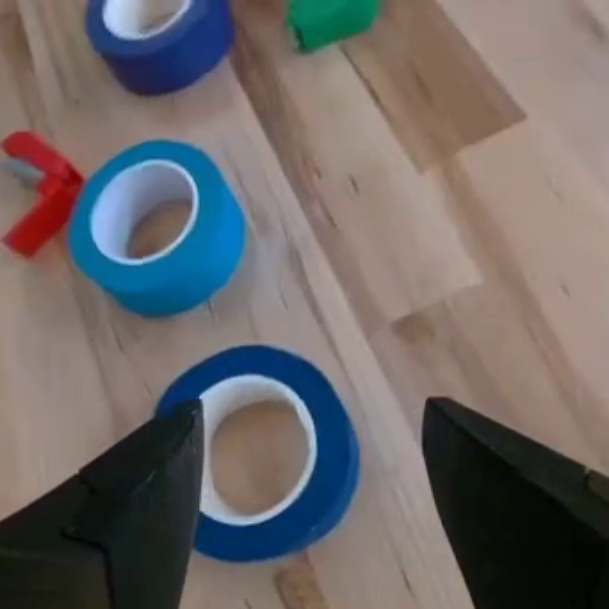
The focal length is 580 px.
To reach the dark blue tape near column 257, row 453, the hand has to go left.
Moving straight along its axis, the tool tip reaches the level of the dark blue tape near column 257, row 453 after 6.7 cm.
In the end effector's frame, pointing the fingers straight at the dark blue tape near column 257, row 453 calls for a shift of 1.4 cm left and 5.2 cm down.
